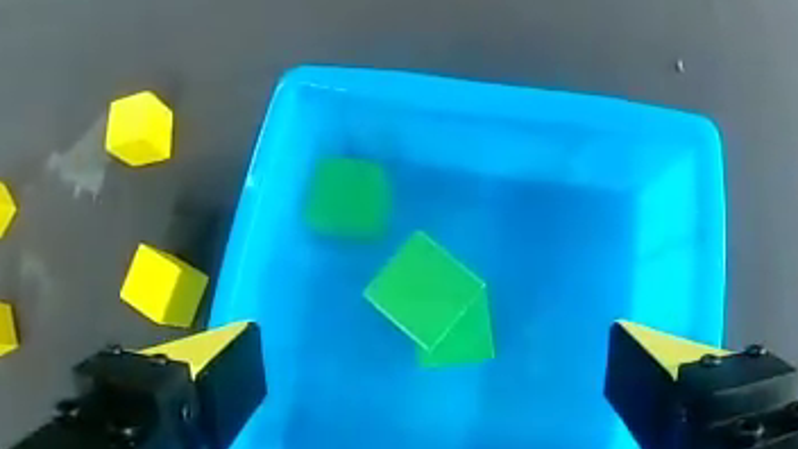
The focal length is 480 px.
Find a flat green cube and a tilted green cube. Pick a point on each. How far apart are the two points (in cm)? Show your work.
Flat green cube: at (350, 196), depth ≈ 20.7 cm
Tilted green cube: at (431, 291), depth ≈ 14.9 cm
Offset across the image ≈ 4.7 cm
Depth offset = 20.7 - 14.9 = 5.8 cm
Total distance = √(offset across the image² + depth offset²) = √(4.7² + 5.8²) = 7.5 cm
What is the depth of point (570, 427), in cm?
18.2
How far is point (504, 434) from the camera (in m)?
0.184
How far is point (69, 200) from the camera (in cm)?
23.9
